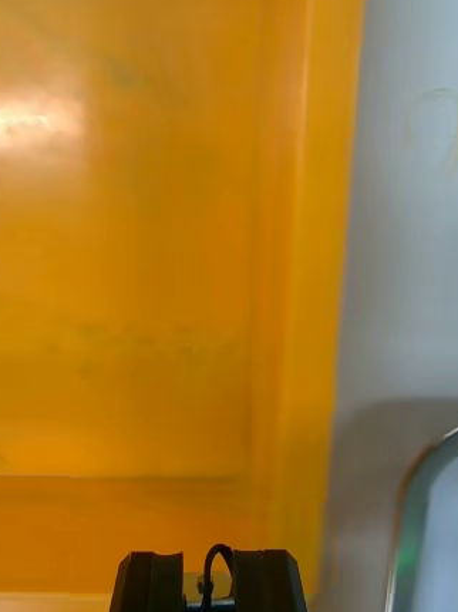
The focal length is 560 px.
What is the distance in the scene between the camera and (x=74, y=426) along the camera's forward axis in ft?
0.787

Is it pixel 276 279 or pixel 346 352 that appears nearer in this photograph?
pixel 276 279

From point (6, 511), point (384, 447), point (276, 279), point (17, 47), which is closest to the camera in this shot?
point (276, 279)

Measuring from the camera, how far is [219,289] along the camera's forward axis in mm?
228

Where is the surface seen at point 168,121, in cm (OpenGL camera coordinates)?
(-2.3, 7.0, -21.2)

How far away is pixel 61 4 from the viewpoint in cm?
20.1

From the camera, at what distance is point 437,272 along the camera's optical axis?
231mm

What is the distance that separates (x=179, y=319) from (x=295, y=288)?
7.9 centimetres

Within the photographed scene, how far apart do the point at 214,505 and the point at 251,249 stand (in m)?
0.108

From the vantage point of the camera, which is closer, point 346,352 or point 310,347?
point 310,347

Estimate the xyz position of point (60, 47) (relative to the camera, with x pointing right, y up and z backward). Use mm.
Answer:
(-63, 96, -205)

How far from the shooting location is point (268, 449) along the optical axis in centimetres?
19.1

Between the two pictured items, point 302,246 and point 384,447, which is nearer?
point 302,246

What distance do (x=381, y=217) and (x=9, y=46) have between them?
0.156 metres

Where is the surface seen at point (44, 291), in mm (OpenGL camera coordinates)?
(-75, 6, -225)

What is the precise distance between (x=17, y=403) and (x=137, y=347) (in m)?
0.058

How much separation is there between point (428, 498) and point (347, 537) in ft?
0.149

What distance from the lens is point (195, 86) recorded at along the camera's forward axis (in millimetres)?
210

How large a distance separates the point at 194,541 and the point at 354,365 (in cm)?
9.7

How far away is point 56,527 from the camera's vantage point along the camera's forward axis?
0.710 ft

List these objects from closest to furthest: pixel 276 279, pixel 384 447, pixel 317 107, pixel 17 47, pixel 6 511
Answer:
pixel 317 107 → pixel 276 279 → pixel 17 47 → pixel 6 511 → pixel 384 447

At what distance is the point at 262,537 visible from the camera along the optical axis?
19.5cm

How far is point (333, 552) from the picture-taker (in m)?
0.260
